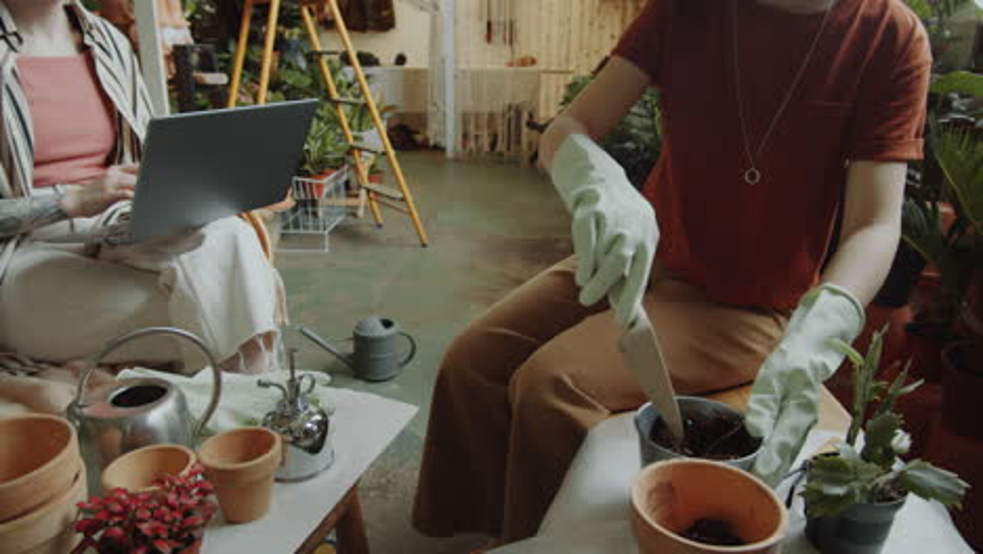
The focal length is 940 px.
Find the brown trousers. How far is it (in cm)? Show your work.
Position in the image: (557, 393)
Endpoints: (419, 485), (780, 313)
Size in pixels = √((780 − 419)² + (485 − 313)²) = 400 px
Actual size ≈ 66.9 cm
Distance = focal length × actual size / size in pixels = 940 × 66.9 / 400 = 157.2 cm
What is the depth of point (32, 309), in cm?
188.5
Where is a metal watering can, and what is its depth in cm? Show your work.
Position in the image: (135, 408)
Endpoints: (78, 435), (219, 370)
Size in pixels = √((219 − 78)² + (435 − 370)²) = 155 px
Actual size ≈ 22.4 cm
Distance = focal length × actual size / size in pixels = 940 × 22.4 / 155 = 135.8 cm
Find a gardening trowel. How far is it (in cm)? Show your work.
Position in the image: (652, 370)
Endpoints: (633, 320), (679, 439)
Size in pixels = √((679 − 633)² + (439 − 320)²) = 128 px
Actual size ≈ 16.2 cm
Distance = focal length × actual size / size in pixels = 940 × 16.2 / 128 = 119.0 cm
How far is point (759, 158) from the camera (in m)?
1.55
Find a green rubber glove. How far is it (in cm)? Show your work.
Position in the image: (799, 376)
Endpoints: (757, 475), (837, 288)
Size in pixels = √((837 − 757)² + (475 − 288)²) = 203 px
Actual size ≈ 26.5 cm
Distance = focal length × actual size / size in pixels = 940 × 26.5 / 203 = 122.7 cm
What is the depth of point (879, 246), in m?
1.41
